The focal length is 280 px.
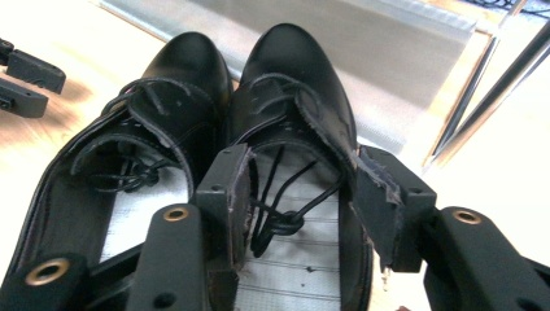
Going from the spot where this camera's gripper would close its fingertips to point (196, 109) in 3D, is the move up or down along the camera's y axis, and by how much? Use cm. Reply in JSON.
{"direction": "up", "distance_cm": 3.4}

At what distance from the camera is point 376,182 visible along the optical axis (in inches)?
3.37

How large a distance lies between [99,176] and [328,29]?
307 mm

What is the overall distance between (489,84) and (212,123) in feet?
1.006

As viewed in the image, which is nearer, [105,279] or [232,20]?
[105,279]

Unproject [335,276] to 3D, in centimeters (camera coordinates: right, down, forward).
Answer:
(3.9, 7.9, 18.3)

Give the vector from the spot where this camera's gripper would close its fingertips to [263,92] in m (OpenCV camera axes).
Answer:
(-0.015, -0.042, 0.050)

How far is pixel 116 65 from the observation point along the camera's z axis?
12.47 inches

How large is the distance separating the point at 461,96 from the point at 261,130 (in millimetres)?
256

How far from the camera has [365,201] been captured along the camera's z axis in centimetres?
9.3

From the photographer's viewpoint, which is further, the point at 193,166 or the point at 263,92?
the point at 263,92

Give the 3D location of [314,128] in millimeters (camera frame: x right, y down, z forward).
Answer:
(18, -12, 125)

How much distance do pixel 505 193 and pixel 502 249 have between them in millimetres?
233

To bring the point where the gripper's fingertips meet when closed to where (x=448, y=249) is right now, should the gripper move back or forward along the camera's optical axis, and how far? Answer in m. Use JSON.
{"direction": "back", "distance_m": 0.052}

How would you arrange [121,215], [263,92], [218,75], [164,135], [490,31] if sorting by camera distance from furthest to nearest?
[490,31] > [218,75] > [121,215] > [263,92] > [164,135]

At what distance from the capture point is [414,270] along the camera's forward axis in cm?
7.7

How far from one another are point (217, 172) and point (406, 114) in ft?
0.827

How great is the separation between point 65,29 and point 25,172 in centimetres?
21.5

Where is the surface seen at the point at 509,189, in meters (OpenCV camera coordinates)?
(0.199, 0.029, 0.237)

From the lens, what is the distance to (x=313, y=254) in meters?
0.190

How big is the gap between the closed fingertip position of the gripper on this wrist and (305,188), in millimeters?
111

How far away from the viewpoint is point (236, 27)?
35.6 centimetres

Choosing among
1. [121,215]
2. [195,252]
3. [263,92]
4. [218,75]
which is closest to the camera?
[195,252]

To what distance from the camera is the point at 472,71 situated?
315 mm

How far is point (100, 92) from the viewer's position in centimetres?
29.3

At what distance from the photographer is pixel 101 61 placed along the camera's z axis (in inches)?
12.61

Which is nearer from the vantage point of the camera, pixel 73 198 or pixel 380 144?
pixel 73 198
